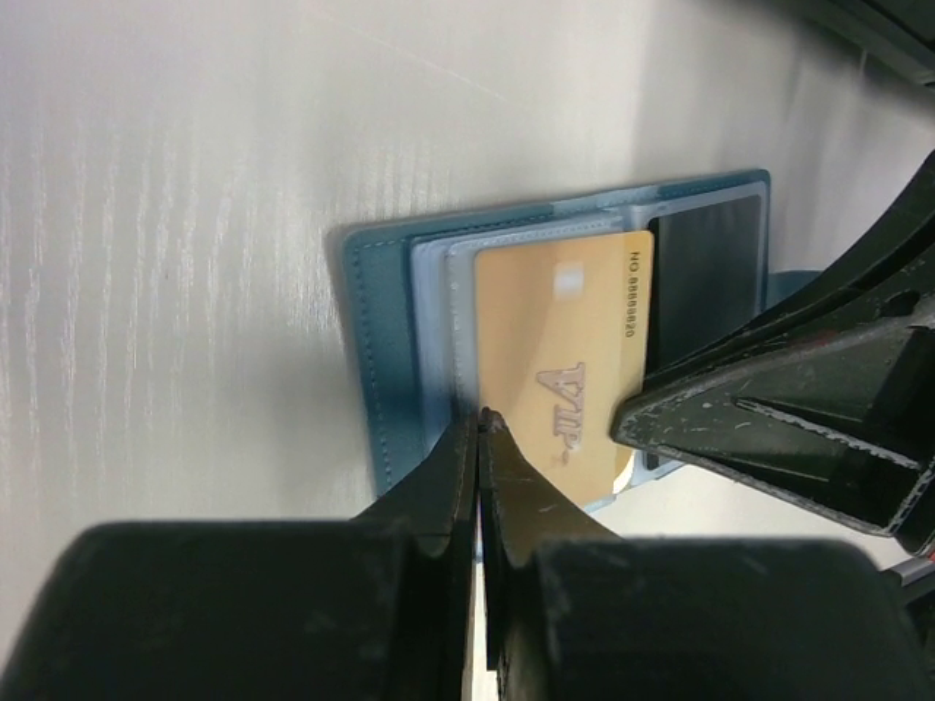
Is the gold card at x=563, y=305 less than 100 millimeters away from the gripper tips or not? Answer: Yes
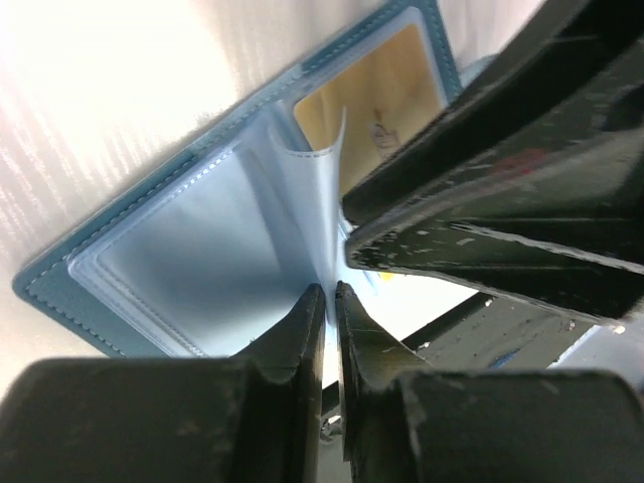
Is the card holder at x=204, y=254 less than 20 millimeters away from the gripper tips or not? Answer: No
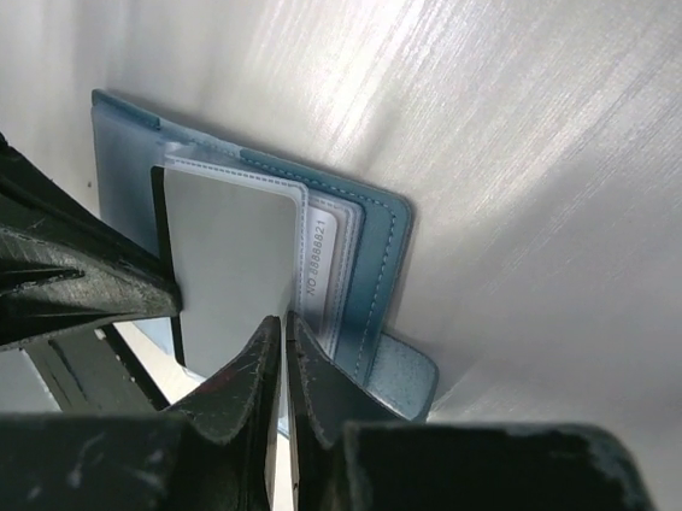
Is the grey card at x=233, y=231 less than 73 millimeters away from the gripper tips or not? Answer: Yes
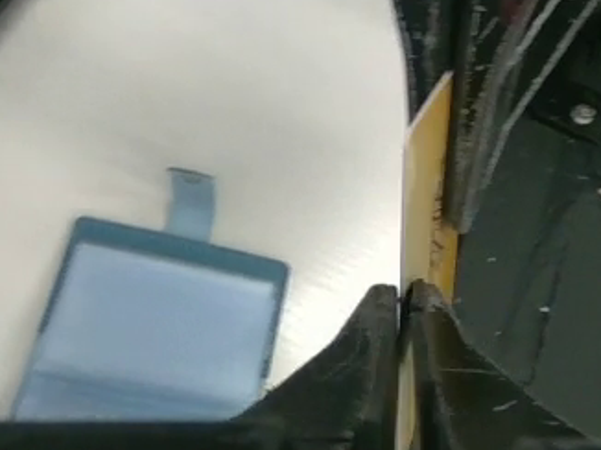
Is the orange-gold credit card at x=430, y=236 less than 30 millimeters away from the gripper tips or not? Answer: Yes
